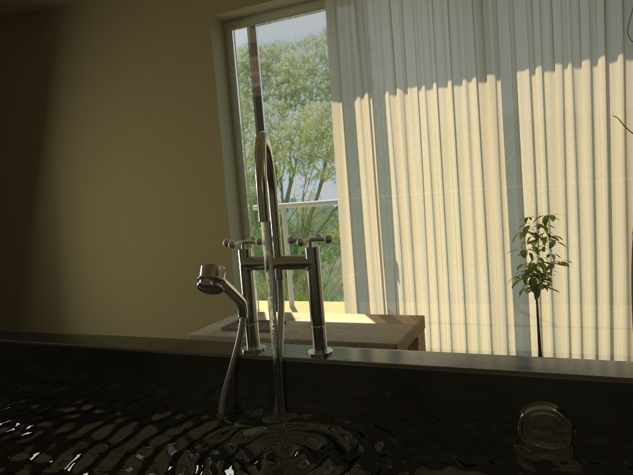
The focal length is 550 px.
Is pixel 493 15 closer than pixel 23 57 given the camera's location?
Yes

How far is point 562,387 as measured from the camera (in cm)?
92

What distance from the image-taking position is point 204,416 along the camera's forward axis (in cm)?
115

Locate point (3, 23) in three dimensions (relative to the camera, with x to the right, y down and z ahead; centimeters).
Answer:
(-257, -169, 450)

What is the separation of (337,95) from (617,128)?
154 centimetres

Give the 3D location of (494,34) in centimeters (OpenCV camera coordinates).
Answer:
(95, -104, 293)

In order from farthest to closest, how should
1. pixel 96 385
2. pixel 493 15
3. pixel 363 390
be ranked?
pixel 493 15 > pixel 96 385 > pixel 363 390

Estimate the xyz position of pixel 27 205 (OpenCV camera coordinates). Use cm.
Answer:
(-243, -20, 462)

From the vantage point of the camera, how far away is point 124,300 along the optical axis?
4270 mm

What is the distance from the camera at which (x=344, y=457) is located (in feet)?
3.10

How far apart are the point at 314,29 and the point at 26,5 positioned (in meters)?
2.31

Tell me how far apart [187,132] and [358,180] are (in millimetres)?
1335

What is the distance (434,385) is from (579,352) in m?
2.28

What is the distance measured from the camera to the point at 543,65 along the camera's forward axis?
9.34 ft

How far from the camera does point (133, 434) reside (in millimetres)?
1093

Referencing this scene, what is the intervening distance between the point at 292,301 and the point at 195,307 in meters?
0.73

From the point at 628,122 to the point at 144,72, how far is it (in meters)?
3.12

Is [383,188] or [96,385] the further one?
[383,188]

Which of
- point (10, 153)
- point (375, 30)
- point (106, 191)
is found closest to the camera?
point (375, 30)

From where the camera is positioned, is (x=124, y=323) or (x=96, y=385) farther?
(x=124, y=323)

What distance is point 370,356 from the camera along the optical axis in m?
1.10

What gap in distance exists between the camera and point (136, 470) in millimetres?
952

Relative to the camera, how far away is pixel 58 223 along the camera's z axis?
177 inches
